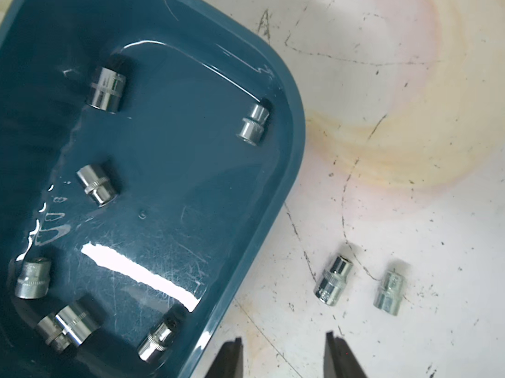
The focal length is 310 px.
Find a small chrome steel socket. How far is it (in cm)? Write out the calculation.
Location: (331, 285)
Endpoints: (322, 301), (345, 258)
Size in pixels = √((345 − 322)² + (301 − 258)²) = 49 px
Real size ≈ 3.0 cm
Depth = focal length × real size ÷ size in pixels = 310 × 3.0 ÷ 49 = 19.0 cm
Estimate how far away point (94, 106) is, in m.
0.205
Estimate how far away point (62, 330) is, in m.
0.213
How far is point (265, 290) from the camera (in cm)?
21.8
